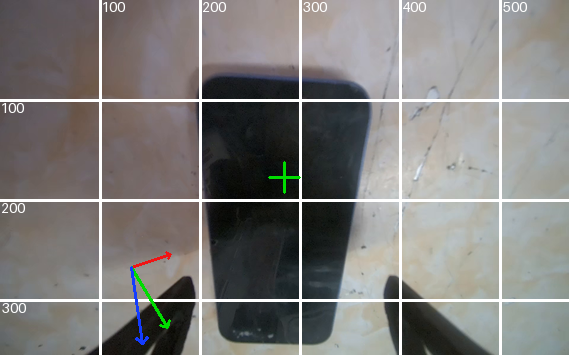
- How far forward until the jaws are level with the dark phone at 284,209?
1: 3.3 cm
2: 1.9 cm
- 2
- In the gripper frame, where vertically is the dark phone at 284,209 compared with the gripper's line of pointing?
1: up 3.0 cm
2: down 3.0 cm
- 1
